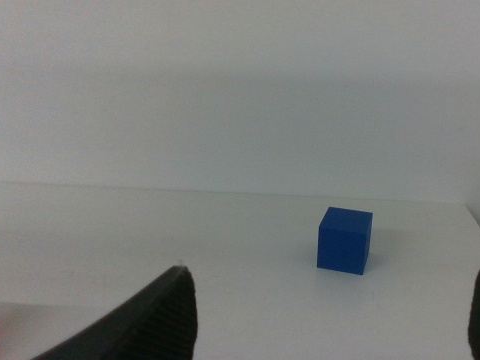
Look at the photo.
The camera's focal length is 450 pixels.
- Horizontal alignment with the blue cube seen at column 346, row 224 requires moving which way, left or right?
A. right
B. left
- A
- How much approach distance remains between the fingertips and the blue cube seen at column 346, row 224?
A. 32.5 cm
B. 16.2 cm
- A
